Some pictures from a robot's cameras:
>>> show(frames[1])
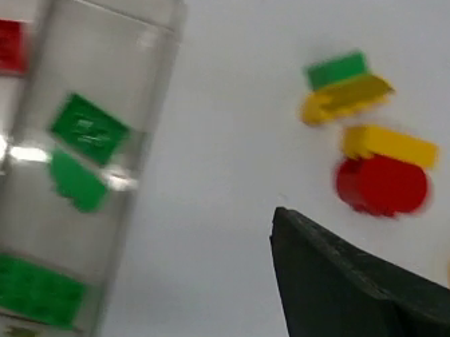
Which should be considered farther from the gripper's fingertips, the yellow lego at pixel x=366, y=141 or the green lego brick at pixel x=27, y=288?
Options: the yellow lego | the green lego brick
the yellow lego
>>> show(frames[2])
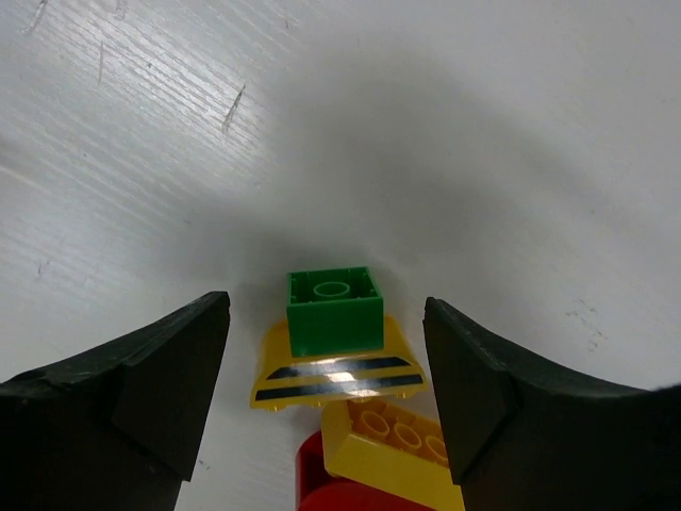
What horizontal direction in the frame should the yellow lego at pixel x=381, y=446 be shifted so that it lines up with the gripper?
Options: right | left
left
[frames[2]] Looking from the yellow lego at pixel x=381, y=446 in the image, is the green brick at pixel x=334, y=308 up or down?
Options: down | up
up
